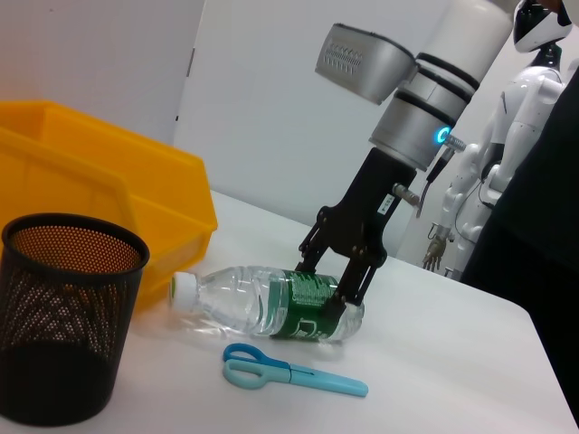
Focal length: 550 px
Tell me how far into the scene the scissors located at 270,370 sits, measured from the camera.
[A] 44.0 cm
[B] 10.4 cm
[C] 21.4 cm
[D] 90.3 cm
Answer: A
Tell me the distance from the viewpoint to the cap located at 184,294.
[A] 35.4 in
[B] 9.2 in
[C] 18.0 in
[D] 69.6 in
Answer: C
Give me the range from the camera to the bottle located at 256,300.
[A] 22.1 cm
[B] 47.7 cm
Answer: B
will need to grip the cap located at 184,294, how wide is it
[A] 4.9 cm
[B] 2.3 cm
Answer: B
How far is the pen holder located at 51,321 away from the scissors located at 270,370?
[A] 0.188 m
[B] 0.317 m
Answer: A
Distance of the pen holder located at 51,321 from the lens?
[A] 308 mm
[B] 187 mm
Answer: A
